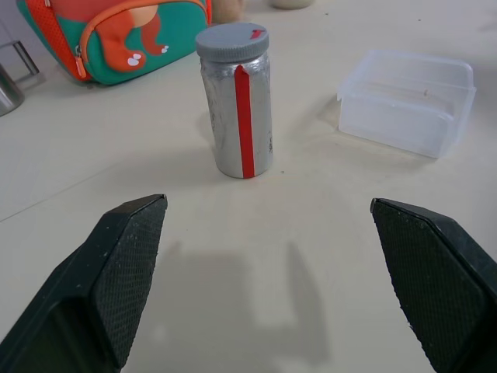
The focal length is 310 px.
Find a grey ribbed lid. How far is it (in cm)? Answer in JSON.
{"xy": [231, 42], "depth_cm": 18.2}
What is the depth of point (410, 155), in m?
0.25
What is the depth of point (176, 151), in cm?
28.3
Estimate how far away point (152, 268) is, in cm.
8.9
